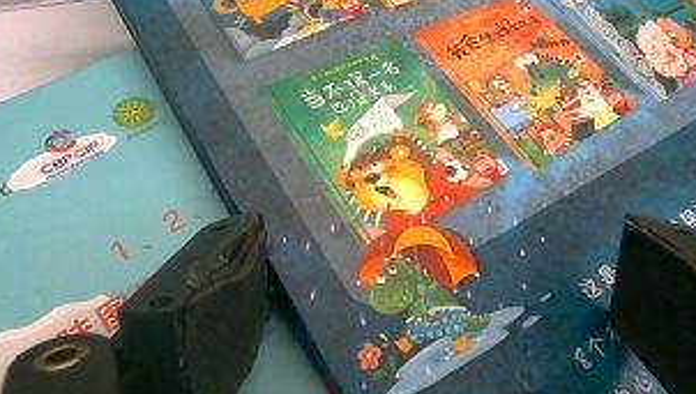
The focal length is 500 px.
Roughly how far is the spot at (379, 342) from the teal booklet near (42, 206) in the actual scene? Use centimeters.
10.9 centimetres
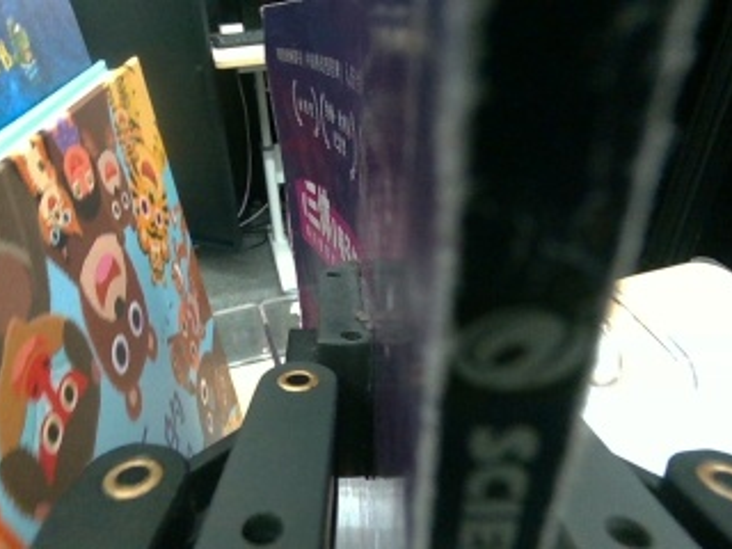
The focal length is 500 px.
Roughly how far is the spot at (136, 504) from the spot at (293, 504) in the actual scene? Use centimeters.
1.8 centimetres
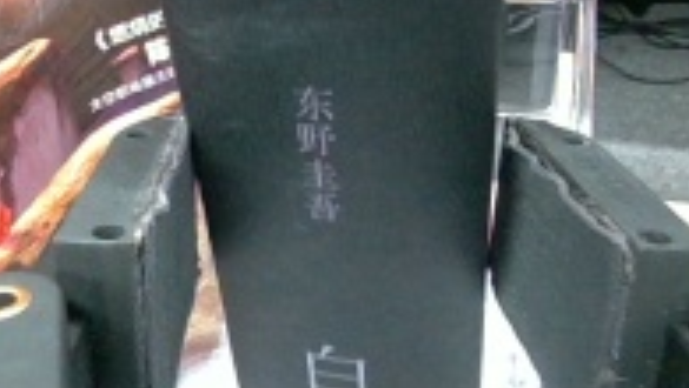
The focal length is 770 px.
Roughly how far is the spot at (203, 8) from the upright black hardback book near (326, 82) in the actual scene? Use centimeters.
1.7 centimetres
